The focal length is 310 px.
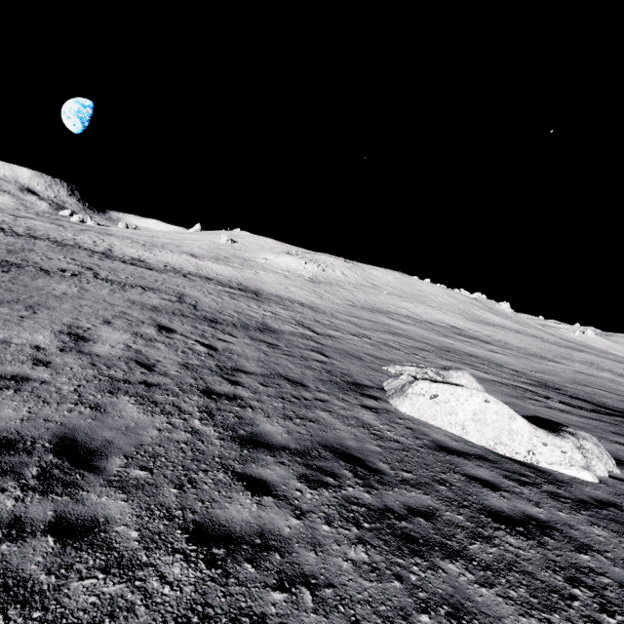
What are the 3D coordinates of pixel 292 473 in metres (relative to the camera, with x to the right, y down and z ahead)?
(-0.28, 2.42, 4.67)

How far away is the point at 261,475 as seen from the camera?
4465 mm

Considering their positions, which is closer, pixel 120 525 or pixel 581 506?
pixel 120 525

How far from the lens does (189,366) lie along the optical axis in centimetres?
865

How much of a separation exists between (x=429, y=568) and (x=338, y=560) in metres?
1.01

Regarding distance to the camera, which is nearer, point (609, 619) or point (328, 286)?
point (609, 619)

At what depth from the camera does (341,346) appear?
1617 centimetres

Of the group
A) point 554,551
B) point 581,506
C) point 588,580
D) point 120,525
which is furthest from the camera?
point 581,506

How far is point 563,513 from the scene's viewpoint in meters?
5.02

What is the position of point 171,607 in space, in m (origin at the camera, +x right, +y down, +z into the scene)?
(-1.11, 2.33, 2.45)

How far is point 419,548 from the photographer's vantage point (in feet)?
11.9

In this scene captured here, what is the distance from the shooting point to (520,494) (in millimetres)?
5363

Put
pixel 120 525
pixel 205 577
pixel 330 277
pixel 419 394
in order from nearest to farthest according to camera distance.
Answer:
pixel 205 577, pixel 120 525, pixel 419 394, pixel 330 277

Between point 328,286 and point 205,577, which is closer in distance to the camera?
point 205,577

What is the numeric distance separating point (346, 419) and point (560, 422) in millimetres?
8991

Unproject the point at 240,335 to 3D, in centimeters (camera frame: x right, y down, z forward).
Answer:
(-306, 102, 1334)

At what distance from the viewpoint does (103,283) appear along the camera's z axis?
1755cm

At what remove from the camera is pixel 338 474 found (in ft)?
16.1

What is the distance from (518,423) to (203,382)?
7.65 metres

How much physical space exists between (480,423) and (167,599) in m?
7.37

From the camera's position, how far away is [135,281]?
2070 cm

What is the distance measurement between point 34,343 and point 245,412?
5.80 meters

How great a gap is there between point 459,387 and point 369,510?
210 inches
